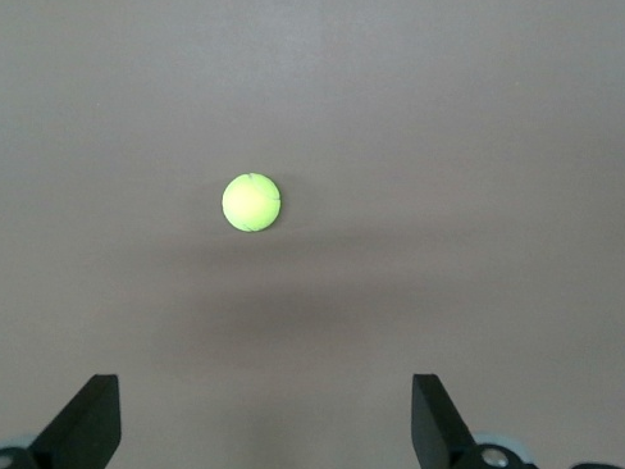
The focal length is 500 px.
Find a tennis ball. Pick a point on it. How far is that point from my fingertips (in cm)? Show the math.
Where the fingertips would meet: at (267, 383), depth ~ 16.4 cm
Tennis ball: at (250, 196), depth ~ 55.1 cm
Ahead = object depth - fingertip depth = 55.1 - 16.4 = 38.7 cm
Right of the fingertips ~ -4.3 cm
Down from the fingertips ~ -6.1 cm
Distance = sqrt(ahead**2 + right**2 + down**2) = sqrt(38.7**2 + (-4.3)**2 + (-6.1)**2) = 39.4 cm
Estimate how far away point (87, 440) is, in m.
0.129
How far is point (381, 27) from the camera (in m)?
0.564
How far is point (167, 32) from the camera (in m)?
0.568
